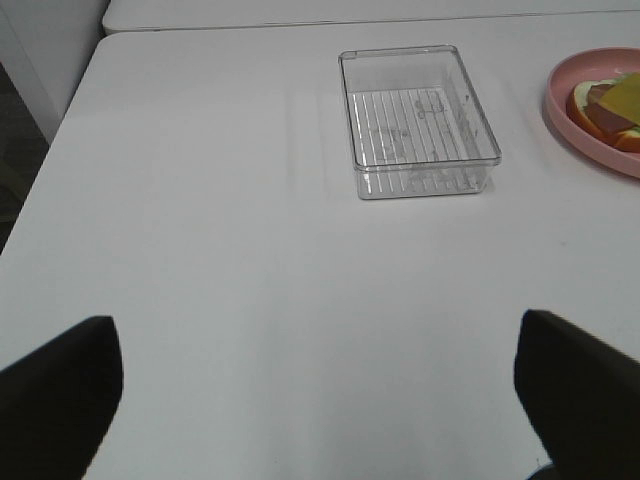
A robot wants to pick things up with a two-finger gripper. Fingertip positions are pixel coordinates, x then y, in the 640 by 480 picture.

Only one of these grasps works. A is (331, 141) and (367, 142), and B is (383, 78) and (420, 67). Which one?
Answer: A

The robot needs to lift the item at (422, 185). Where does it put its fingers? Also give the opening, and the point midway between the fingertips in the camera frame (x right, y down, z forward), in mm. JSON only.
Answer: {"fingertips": [[336, 133], [360, 132]], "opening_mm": 25, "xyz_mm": [32, -90, 526]}

